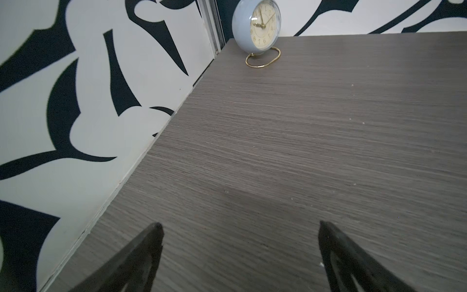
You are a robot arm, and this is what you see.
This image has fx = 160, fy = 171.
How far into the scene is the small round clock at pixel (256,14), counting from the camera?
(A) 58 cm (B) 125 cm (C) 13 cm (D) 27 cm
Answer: (D) 27 cm
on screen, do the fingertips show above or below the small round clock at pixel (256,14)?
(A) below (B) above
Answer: (A) below
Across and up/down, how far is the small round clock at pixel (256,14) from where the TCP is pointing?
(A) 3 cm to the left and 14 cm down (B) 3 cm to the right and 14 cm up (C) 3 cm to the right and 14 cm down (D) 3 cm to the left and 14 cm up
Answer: (B) 3 cm to the right and 14 cm up
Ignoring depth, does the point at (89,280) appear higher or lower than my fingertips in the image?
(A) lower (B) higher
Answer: (A) lower
